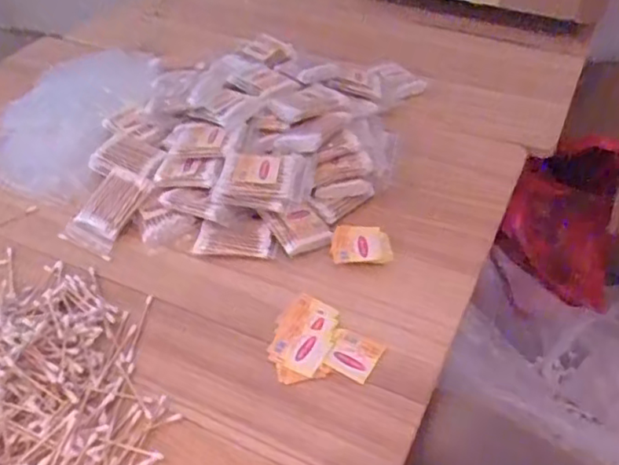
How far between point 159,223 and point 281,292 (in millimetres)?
153

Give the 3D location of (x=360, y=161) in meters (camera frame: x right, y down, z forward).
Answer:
(0.054, -0.074, 0.640)

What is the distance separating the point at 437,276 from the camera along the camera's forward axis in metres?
0.589

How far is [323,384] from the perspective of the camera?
0.500 m

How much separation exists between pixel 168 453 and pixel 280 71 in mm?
474

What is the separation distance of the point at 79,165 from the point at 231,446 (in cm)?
39.3

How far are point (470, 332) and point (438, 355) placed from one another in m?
0.239

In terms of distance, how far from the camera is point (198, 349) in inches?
20.84

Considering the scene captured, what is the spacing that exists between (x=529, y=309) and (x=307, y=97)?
0.670 metres

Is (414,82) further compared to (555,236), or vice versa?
(555,236)

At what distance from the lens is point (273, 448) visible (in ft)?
1.506

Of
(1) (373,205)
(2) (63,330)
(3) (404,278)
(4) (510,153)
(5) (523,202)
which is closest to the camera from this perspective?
(2) (63,330)

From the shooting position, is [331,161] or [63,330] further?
[331,161]

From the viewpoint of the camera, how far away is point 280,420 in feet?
1.564

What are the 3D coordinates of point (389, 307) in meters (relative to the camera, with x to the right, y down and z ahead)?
(0.073, 0.068, 0.558)

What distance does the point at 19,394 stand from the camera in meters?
0.475

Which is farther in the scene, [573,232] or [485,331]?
[573,232]

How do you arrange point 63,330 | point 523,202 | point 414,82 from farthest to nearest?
point 523,202, point 414,82, point 63,330

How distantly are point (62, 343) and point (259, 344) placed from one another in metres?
0.163

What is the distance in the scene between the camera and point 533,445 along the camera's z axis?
1.545 feet

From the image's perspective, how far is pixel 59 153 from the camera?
2.354 feet

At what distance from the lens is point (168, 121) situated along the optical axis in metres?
0.712

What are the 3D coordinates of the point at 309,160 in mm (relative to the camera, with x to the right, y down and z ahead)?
(0, -73, 622)
